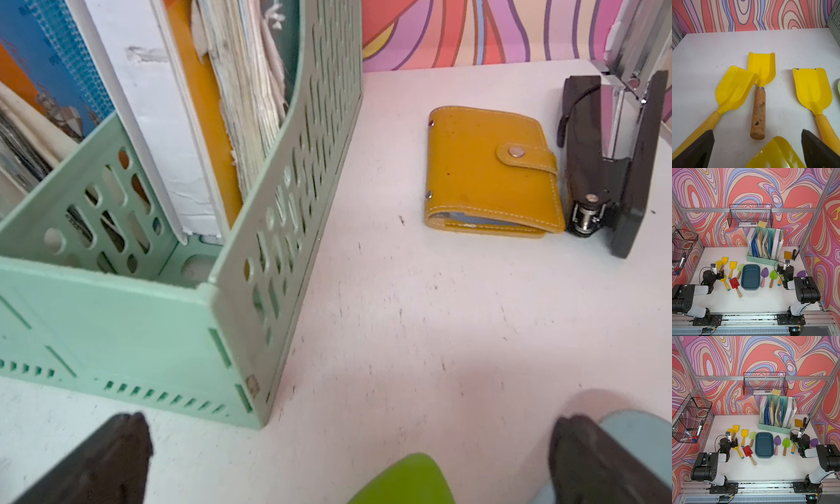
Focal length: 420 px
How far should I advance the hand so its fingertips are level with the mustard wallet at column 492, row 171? About 0.199 m.
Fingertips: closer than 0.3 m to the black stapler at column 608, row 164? Yes.
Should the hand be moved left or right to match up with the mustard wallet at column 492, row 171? Right.
